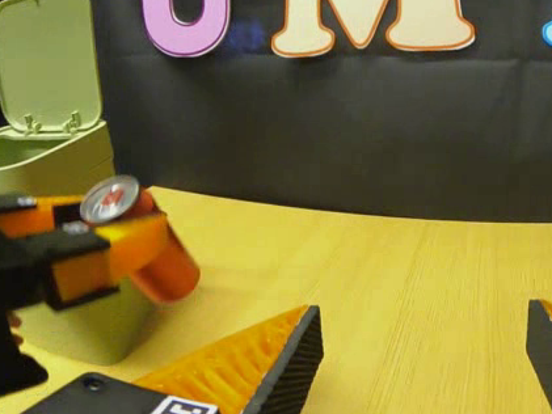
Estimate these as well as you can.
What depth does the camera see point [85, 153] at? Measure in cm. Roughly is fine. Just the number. 45
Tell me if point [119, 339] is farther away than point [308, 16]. no
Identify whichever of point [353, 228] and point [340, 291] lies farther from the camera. point [353, 228]
